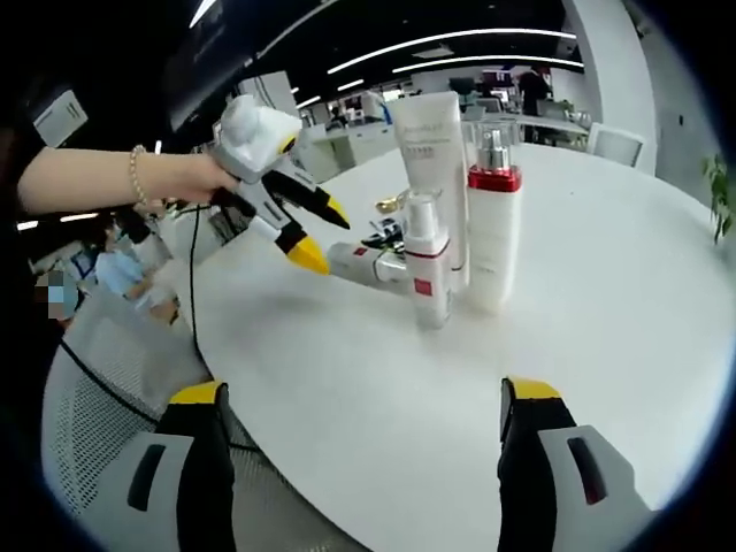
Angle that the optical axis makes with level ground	36 deg
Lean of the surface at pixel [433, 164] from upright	6 deg
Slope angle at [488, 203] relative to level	89 deg
